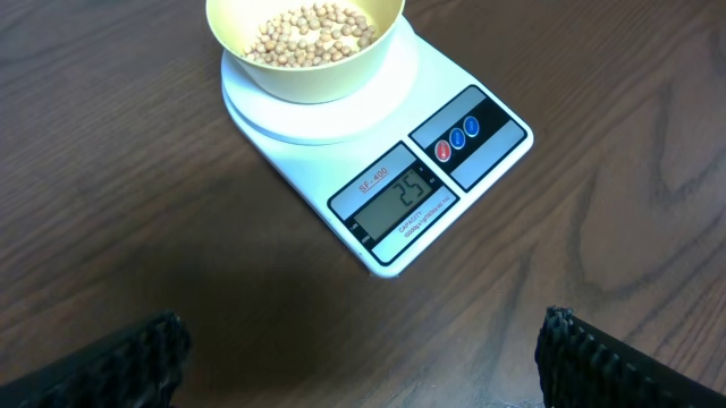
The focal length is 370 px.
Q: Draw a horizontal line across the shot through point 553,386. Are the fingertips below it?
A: no
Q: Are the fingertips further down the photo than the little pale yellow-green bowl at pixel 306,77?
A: yes
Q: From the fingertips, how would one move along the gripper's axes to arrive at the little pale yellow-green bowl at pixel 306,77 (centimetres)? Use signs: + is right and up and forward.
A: (-3.3, 4.5, 14.9)
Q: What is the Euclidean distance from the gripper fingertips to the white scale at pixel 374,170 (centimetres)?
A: 15.5
